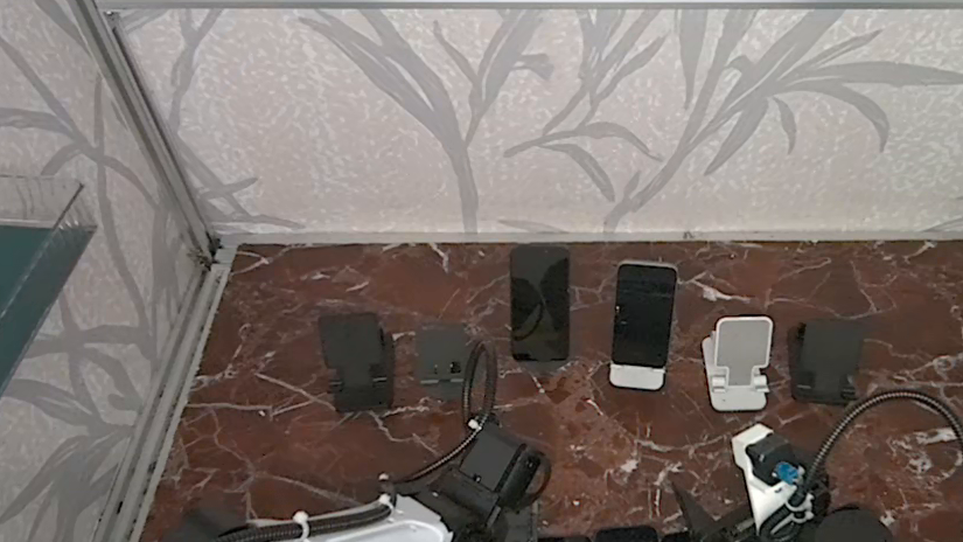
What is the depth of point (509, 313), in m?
1.05
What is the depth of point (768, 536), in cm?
71.7
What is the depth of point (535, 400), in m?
1.08
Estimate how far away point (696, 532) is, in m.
0.74
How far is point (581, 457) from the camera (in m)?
1.02
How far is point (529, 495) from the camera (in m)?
0.79
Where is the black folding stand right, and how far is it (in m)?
(825, 353), 1.037 m
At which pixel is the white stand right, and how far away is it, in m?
(739, 355), 1.037 m
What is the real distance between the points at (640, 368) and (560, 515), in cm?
21.6
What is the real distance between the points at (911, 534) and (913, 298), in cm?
36.7
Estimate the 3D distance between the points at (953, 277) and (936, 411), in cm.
61.7
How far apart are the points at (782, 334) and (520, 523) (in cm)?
47.7
